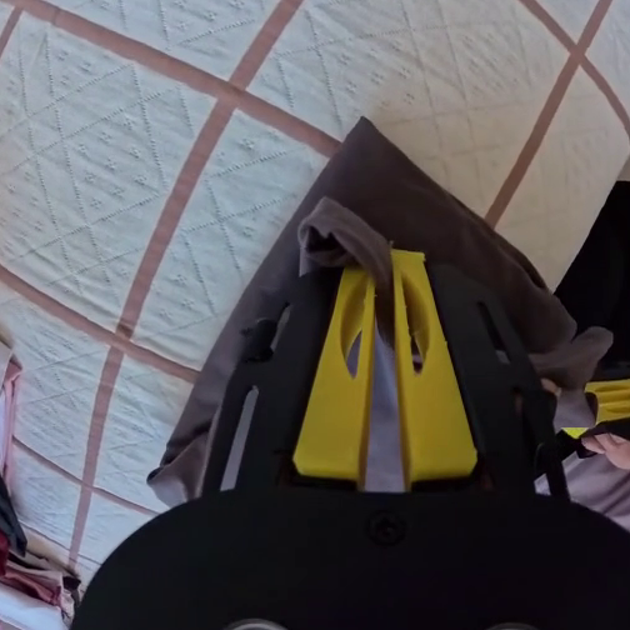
> Depth estimate for the spot at (505, 123), please. (Unit: cm)
21.0cm
> Which is closest to the camera between the spot at (519, 106) and the spot at (458, 18)?
The spot at (458, 18)
> Is the spot at (113, 51) farther from the camera than the spot at (605, 170), or is it the other way around?
The spot at (605, 170)
> So is the spot at (101, 248) further from the camera than 30cm, would you say? Reply YES or NO.
NO
> Estimate how far from the lens the spot at (193, 376) is. (Unit: cm)
26.8cm
> How far is it from the spot at (193, 376) over to the spot at (101, 248)? (Unit: cm)
11.7cm
> Please estimate how far the spot at (605, 170) lies from the spot at (113, 51). (Unit: cm)
42.7cm
